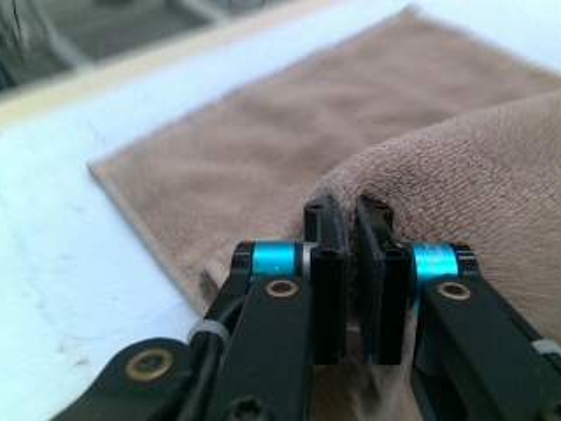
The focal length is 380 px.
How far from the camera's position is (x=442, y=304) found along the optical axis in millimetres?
65

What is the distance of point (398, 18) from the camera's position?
0.392 metres

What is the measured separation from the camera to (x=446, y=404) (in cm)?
6.7

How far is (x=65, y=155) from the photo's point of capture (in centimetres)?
28.0

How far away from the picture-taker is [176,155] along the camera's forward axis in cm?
27.3

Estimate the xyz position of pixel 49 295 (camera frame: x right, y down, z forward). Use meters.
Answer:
(-0.122, 0.045, 0.211)

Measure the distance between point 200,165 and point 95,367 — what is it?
13.5 cm

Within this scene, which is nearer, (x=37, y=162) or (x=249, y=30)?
(x=37, y=162)

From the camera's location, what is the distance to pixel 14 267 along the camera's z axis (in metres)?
0.224

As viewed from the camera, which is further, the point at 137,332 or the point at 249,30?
the point at 249,30

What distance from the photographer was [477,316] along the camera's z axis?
0.201 ft

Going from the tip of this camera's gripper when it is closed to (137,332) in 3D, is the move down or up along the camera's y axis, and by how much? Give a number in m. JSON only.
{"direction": "down", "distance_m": 0.053}

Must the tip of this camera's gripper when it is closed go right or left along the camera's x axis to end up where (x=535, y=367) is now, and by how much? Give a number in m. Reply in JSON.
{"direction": "right", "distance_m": 0.017}

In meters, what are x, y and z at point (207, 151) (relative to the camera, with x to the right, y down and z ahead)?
(-0.051, -0.041, 0.273)

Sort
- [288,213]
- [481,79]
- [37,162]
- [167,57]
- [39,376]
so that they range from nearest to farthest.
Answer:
[39,376], [288,213], [37,162], [481,79], [167,57]

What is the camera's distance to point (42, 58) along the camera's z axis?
1.571 meters

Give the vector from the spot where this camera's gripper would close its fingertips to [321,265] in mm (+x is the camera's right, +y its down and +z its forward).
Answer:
(-9, 4, -32)

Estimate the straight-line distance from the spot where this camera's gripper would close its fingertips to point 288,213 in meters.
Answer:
0.123

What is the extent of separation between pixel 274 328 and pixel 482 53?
0.381 m

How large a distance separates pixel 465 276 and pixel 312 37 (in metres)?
0.342

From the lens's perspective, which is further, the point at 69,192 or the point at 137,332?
the point at 69,192

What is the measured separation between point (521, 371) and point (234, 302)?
5.1 centimetres

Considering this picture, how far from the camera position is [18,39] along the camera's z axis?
167.0cm

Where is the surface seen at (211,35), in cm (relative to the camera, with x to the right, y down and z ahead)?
(-6.7, -17.1, 37.8)

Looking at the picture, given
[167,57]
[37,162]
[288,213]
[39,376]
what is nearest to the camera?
[39,376]

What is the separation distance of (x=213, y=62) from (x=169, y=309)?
0.769ft

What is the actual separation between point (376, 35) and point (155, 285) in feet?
1.019
